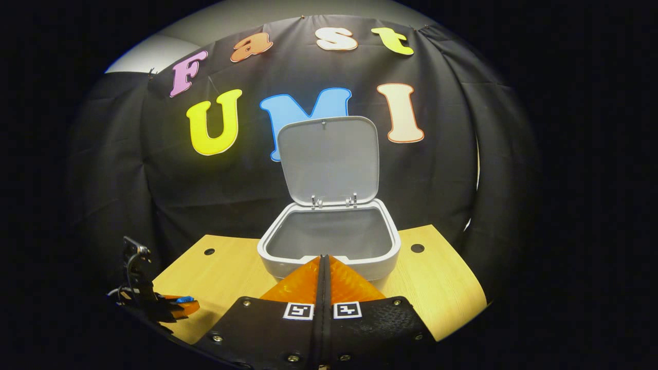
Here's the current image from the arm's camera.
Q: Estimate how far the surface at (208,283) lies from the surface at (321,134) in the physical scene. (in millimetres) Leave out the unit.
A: 633
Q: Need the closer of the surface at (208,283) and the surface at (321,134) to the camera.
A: surface at (321,134)
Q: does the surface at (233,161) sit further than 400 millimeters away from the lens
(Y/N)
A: Y.
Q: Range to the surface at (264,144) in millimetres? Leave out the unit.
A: 574
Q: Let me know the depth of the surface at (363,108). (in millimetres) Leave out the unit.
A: 544
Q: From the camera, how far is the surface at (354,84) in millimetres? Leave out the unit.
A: 505
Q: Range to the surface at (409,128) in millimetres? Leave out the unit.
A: 568
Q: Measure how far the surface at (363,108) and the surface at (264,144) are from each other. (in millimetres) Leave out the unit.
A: 410
